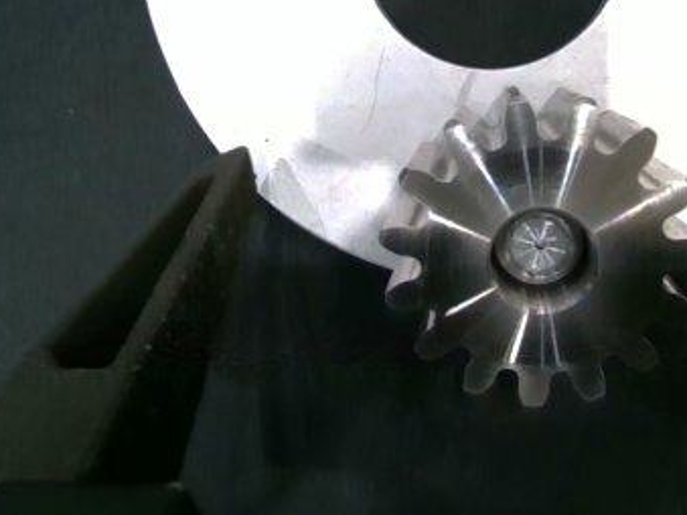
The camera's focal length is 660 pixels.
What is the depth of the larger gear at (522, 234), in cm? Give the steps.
Real size ≈ 4.6 cm
Opposite edges: (414, 159), (650, 324)
Size in the image = sqrt((650 - 414)^2 + (324 - 159)^2) = 288 px
Depth = focal length * real size / size in the image = 660 * 4.6 / 288 = 10.5 cm
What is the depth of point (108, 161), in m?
0.140
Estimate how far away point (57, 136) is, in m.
0.140
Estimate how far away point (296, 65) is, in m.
0.125
